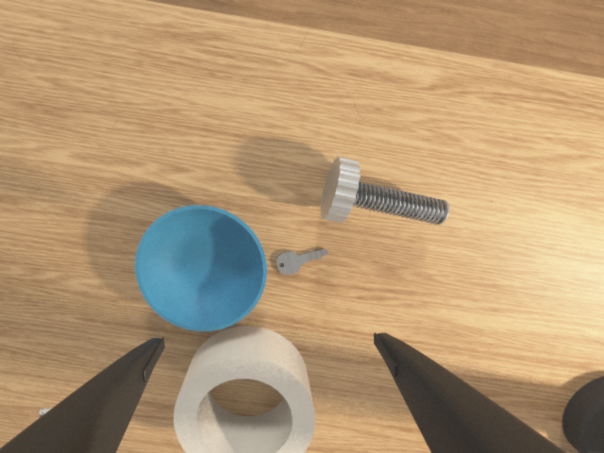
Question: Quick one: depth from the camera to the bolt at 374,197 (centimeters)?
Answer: roughly 24.3 cm

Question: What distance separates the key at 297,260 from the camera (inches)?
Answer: roughly 10.8 in

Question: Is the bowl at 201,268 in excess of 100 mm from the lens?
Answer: yes

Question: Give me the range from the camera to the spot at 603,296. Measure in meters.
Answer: roughly 0.316 m

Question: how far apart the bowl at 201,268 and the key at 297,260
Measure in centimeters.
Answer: roughly 8.3 cm

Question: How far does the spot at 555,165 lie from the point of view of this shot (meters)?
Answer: roughly 0.288 m

